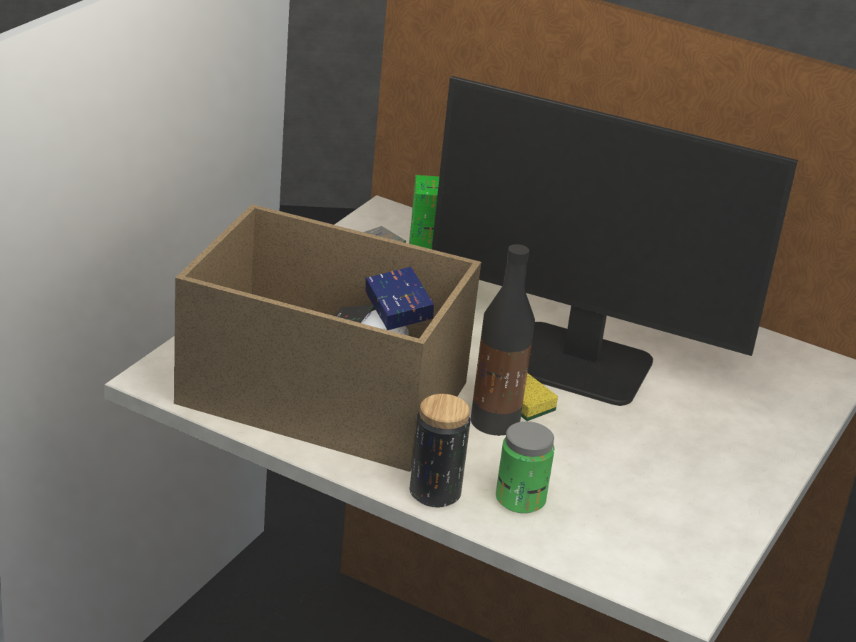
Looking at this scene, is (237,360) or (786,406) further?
(786,406)

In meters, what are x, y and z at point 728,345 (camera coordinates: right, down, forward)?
(0.466, 0.038, 2.491)

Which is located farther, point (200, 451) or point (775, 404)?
point (200, 451)

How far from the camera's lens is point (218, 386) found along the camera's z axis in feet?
7.792

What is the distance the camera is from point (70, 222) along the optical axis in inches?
103.45

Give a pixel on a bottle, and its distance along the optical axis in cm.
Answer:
(504, 351), 234.9 cm

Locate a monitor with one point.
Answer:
(610, 227)

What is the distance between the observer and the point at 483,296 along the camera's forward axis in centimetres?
277.9

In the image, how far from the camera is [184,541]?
333.8 centimetres

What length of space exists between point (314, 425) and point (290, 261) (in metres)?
0.313

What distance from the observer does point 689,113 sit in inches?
105.19

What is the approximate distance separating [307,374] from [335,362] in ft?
0.174

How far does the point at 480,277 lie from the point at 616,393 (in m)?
0.290

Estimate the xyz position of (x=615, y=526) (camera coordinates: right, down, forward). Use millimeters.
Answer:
(265, 290, 2264)

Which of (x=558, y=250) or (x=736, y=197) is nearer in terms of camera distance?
(x=736, y=197)

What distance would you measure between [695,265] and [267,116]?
99.3 cm

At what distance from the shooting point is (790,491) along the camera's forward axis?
237.3 centimetres

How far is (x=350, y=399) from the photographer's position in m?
2.303

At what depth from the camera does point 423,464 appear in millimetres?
2227
